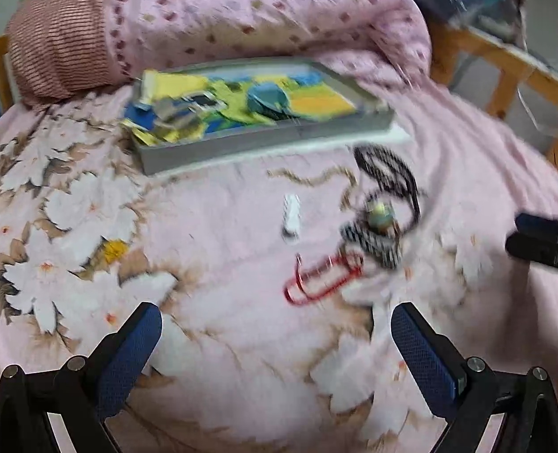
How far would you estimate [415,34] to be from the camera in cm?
44.3

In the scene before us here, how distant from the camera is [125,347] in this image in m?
0.074

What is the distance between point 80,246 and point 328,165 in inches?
10.28

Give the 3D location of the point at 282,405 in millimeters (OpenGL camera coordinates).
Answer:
(3, -98, -126)

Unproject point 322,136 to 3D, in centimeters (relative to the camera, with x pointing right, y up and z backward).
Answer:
(5.5, 11.3, -32.6)

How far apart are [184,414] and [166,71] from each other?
0.476 m

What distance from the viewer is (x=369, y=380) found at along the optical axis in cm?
13.9

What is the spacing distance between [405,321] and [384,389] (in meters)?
0.074

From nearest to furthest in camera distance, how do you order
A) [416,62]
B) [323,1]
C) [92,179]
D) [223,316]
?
1. [223,316]
2. [92,179]
3. [323,1]
4. [416,62]

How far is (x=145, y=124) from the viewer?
0.284 metres

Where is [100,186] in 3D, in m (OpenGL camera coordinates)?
(-0.180, 0.041, -0.231)

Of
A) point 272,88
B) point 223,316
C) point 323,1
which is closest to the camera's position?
point 223,316

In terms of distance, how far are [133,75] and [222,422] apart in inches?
21.53

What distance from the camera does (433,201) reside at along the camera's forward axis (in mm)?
268

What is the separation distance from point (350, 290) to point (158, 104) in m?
0.288

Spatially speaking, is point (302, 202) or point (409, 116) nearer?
point (302, 202)

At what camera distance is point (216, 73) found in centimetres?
43.2

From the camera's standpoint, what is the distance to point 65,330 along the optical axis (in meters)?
0.134

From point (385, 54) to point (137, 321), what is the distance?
0.678 metres

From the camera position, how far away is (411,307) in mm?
100

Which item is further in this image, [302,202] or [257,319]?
[302,202]

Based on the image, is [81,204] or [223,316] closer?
[223,316]

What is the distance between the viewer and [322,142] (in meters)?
0.330
